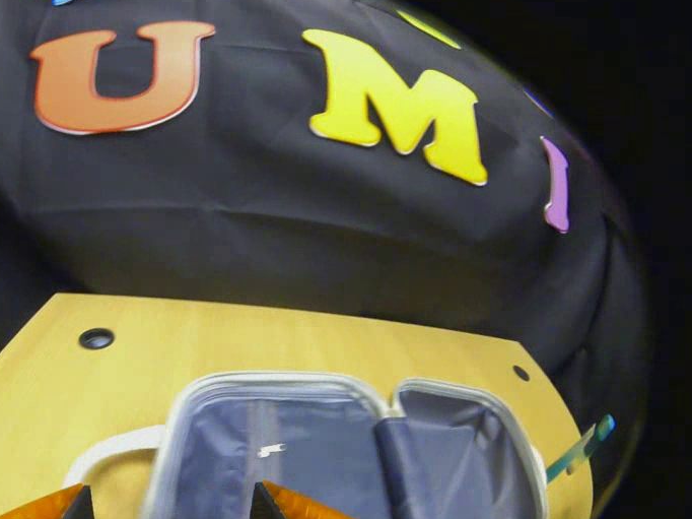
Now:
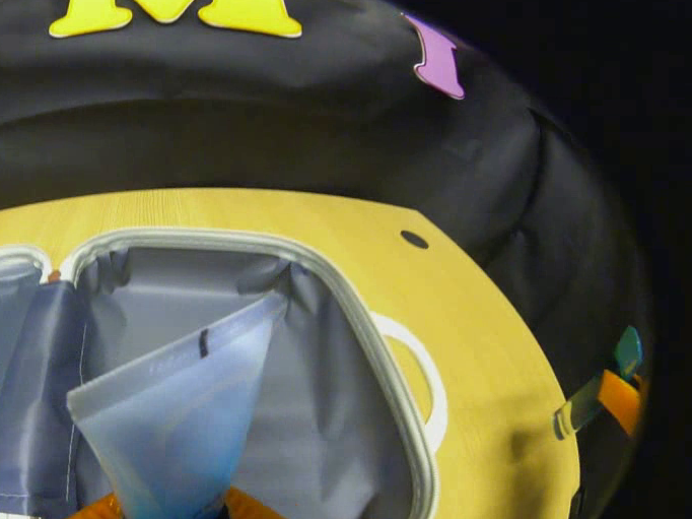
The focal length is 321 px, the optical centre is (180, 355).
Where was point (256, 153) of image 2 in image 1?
[429, 296]
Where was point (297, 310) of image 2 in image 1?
[482, 437]
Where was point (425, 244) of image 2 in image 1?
[527, 376]
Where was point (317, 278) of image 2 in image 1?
[499, 419]
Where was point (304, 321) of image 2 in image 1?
[486, 445]
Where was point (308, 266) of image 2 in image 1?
[496, 411]
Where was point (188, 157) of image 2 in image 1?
[385, 292]
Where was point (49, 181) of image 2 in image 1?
[271, 286]
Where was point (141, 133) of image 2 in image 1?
[360, 264]
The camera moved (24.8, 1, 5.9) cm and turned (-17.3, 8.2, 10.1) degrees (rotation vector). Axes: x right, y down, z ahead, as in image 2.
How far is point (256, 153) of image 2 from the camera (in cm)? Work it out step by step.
Match in image 1: (429, 296)
Lens distortion: too large to triangulate
Depth ~ 39.9 cm
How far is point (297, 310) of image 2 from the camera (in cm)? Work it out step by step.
Match in image 1: (482, 437)
Lens distortion: too large to triangulate
Depth ~ 26.0 cm
